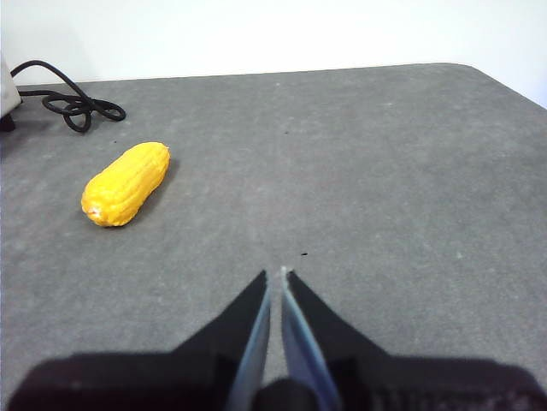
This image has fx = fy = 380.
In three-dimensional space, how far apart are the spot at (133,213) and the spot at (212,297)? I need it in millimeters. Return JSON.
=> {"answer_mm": 127}
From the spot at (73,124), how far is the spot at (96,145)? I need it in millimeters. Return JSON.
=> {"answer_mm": 46}
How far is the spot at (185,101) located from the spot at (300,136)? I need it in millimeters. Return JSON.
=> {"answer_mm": 230}
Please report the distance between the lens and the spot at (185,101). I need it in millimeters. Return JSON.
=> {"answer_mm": 625}
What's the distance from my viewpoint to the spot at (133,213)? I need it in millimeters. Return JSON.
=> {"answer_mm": 354}
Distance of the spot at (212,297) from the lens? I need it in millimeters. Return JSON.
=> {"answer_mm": 280}
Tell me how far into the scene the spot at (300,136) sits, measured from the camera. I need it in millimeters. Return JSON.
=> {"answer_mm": 502}
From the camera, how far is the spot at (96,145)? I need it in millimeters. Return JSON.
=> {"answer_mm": 496}
